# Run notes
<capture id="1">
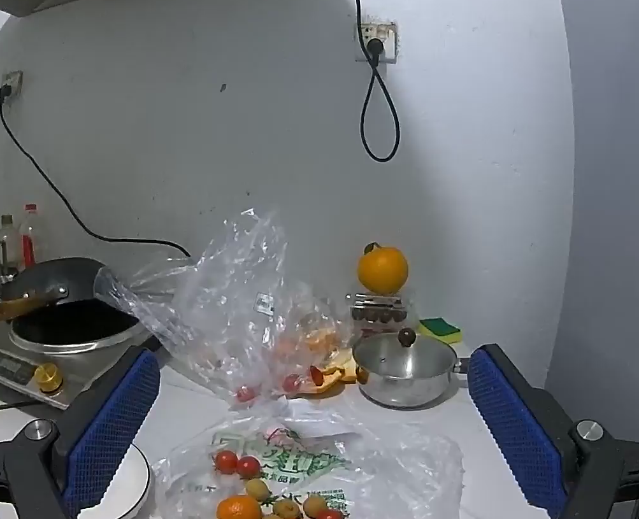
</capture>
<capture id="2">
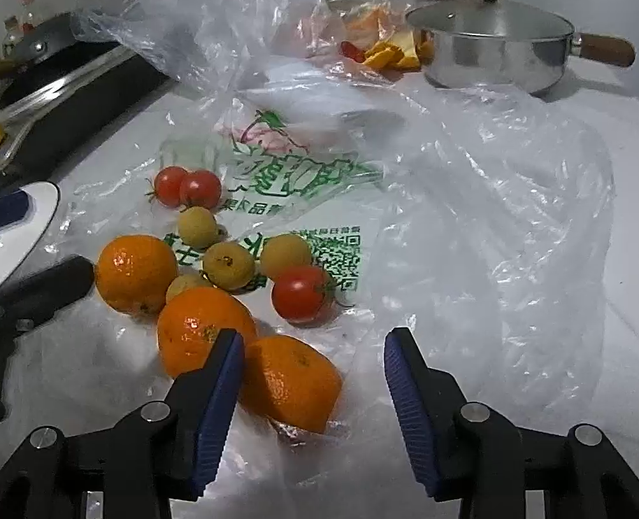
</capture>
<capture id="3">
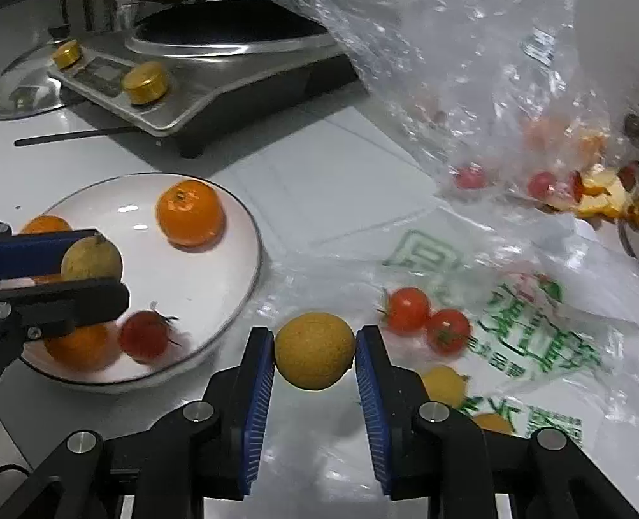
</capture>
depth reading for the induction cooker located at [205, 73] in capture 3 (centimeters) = 31
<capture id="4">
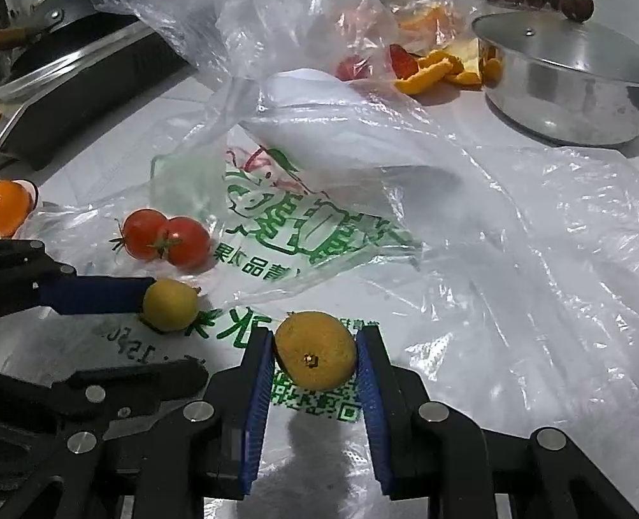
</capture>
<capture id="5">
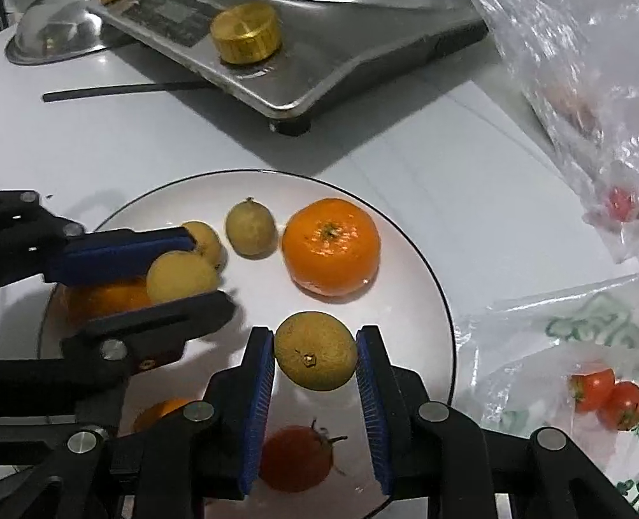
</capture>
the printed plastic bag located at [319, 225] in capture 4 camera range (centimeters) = 21
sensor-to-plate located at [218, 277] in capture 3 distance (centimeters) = 24
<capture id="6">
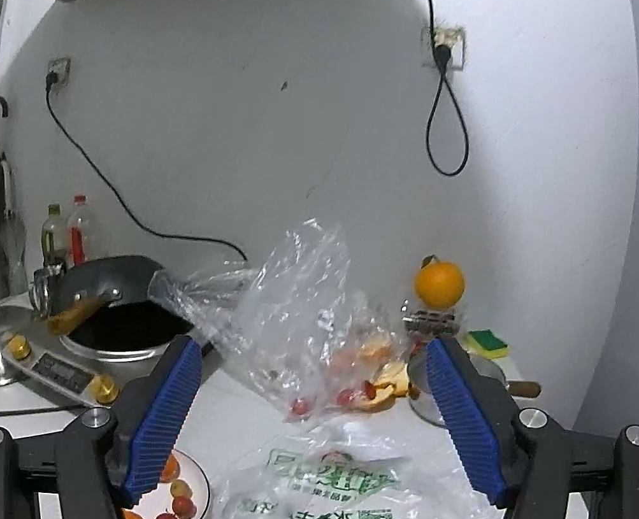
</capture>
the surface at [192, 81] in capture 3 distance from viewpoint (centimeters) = 29
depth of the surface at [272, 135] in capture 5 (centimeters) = 27
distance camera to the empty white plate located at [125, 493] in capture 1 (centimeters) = 34
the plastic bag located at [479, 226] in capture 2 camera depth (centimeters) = 18
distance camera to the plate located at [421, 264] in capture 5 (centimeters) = 17
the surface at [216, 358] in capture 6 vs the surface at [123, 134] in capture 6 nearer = surface at [216, 358] in capture 6
